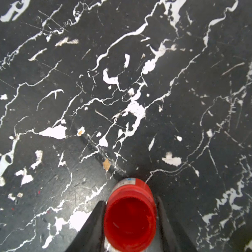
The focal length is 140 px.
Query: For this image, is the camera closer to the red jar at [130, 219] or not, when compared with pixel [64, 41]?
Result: Yes.
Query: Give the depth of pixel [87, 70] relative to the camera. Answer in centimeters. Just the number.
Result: 12.3
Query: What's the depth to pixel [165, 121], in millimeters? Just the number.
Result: 114
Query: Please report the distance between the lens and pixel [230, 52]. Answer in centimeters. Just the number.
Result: 11.2
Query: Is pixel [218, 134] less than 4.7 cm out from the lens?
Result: No.
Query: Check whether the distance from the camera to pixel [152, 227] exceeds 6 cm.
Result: Yes.
